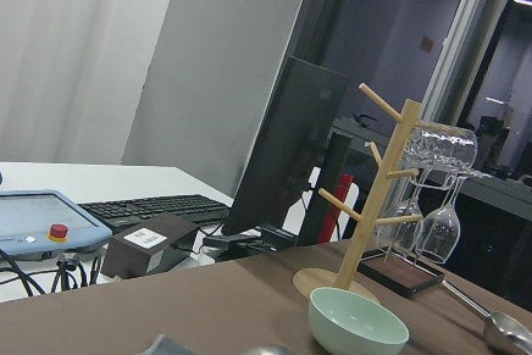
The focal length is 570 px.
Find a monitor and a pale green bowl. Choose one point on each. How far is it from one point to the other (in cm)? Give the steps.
Monitor: pixel (289, 145), depth ≈ 106.7 cm
Pale green bowl: pixel (338, 308), depth ≈ 79.3 cm
Gap in the image plane ≈ 23.2 cm
Depth gap = 106.7 − 79.3 = 27.4 cm
Distance = √(gap in the image plane² + depth gap²) = √(23.2² + 27.4²) = 35.9 cm
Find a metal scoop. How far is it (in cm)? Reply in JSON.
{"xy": [506, 336], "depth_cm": 90.2}
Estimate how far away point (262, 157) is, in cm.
95.7
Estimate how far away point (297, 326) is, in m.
0.775
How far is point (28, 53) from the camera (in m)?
2.685
